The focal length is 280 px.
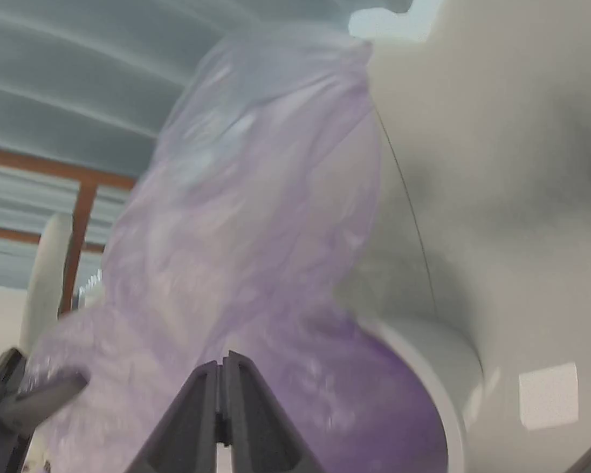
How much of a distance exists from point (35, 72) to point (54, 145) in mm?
212

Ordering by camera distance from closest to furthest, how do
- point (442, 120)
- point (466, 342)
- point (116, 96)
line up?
1. point (466, 342)
2. point (442, 120)
3. point (116, 96)

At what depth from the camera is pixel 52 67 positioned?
0.384 m

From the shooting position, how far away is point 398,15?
0.448m

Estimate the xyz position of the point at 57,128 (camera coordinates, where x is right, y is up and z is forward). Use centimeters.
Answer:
(-57.2, 27.0, 49.6)

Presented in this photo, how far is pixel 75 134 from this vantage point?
1.775 ft

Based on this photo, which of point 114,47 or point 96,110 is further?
point 96,110

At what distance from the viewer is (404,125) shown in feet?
1.507

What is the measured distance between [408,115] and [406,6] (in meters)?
0.223

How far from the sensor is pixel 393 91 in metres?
0.484

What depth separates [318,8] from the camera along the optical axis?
1.504ft

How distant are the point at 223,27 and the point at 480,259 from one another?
0.559m

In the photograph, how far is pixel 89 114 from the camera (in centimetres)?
51.3

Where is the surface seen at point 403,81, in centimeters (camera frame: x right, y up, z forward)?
(20.9, 27.7, 47.2)

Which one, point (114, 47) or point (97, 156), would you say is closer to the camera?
point (114, 47)

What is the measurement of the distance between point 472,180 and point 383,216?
0.480 feet

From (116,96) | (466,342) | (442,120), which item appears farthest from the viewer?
(116,96)

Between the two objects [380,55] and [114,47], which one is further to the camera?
[380,55]

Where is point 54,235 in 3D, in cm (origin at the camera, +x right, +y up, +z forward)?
(-34.9, -0.3, 31.3)

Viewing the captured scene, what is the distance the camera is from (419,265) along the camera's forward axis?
1.325 feet

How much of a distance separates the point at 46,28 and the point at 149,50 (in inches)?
8.30

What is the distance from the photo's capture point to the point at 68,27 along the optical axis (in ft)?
1.044

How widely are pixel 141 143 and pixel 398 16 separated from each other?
67.4cm
